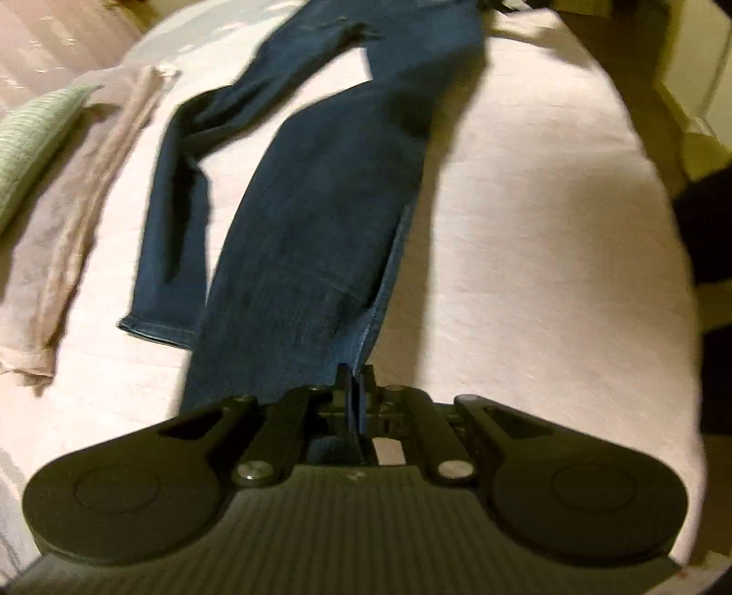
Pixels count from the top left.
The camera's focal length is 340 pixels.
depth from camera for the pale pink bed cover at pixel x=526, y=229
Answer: 10.1 inches
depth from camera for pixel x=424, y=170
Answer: 12.0 inches
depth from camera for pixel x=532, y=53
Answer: 12.9 inches
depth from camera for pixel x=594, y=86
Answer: 11.3 inches
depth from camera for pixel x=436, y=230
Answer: 11.0 inches
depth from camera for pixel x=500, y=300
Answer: 9.6 inches
